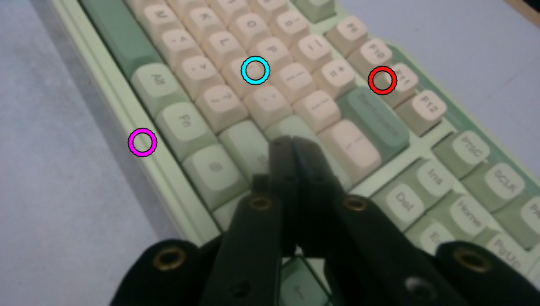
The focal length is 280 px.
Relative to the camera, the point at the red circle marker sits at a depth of 0.137 m.
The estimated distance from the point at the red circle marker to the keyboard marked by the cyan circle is 0.064 m.
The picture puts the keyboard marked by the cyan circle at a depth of 0.128 m.
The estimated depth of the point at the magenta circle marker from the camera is 0.112 m.
